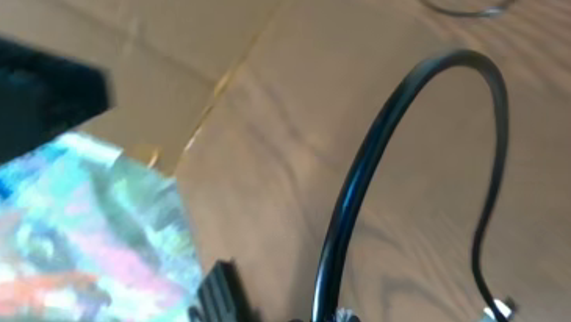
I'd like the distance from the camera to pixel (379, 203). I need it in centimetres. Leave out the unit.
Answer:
50.3
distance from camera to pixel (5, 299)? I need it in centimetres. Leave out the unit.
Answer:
103.9
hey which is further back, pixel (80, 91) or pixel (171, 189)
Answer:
pixel (171, 189)
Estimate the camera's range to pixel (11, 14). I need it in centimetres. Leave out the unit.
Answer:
79.2
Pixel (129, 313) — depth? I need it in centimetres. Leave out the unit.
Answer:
115.5
